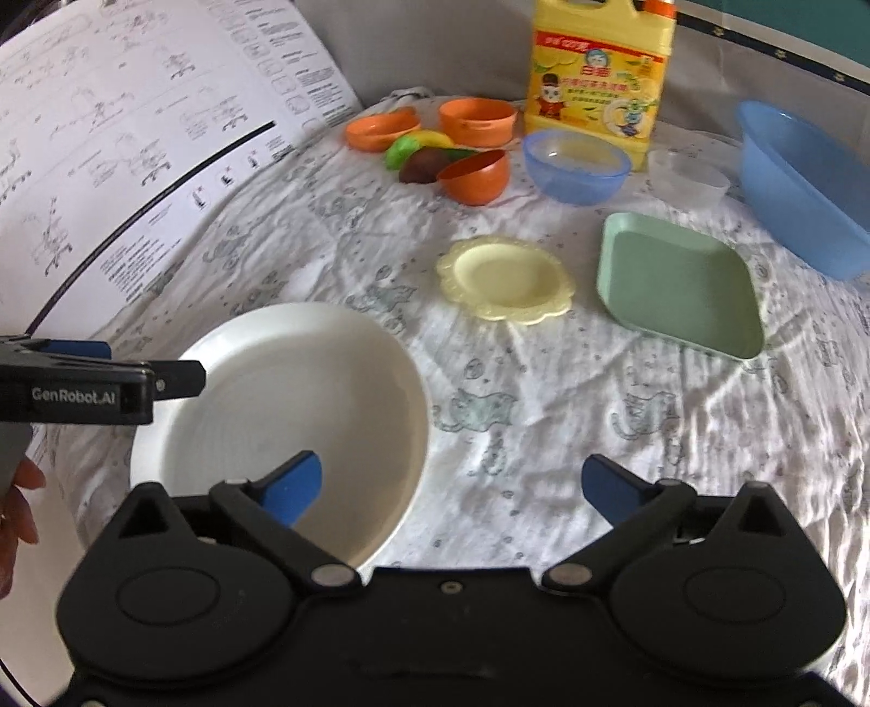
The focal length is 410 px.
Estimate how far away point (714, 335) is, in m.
0.253
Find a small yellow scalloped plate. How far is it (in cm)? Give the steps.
Position in the image: (505, 278)
Opposite edges: (437, 270), (575, 290)
Size in the image = √((575 - 437)² + (290 - 270)²) = 139 px
Real size ≈ 9.8 cm
Depth = focal length × real size / size in the image = 410 × 9.8 / 139 = 28.9 cm
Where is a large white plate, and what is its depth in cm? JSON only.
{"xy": [293, 381], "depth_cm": 23.5}
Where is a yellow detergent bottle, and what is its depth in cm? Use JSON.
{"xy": [598, 71], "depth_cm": 31.8}
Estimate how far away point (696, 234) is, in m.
0.306
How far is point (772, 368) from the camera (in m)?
0.233
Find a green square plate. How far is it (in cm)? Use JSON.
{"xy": [679, 283], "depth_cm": 28.4}
